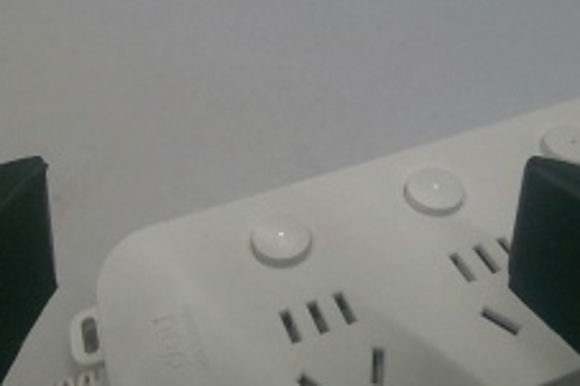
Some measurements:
(1) Depth reading at the power strip in m?
Solution: 0.114 m
(2) How wide do my fingers need to spread to hold the round button @ (433,187) in m?
Solution: 0.014 m
(3) What's the camera's distance to the round button @ (433,187) in m?
Solution: 0.136 m
